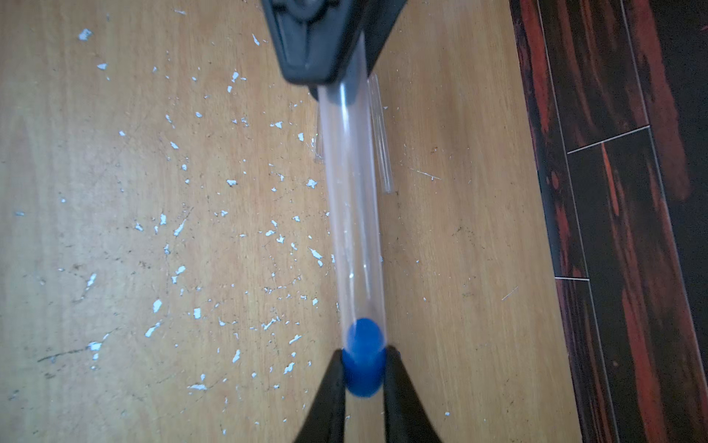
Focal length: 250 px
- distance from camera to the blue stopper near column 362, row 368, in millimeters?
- 83 millimeters
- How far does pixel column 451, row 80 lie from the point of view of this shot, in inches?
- 16.3 inches
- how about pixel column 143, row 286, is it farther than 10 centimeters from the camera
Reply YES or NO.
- YES
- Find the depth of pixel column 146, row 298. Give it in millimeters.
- 200 millimeters
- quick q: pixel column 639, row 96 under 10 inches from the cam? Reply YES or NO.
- NO
